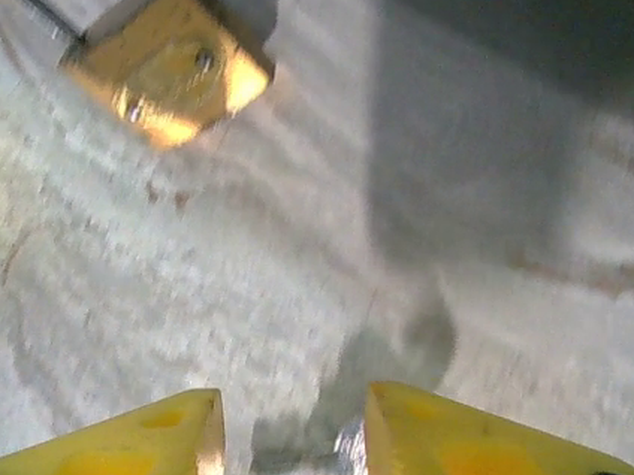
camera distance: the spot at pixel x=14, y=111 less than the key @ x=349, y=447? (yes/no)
No

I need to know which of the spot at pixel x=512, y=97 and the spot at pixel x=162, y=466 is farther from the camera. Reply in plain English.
It would be the spot at pixel x=512, y=97.

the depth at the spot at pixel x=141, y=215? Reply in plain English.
Close to 12.6cm.

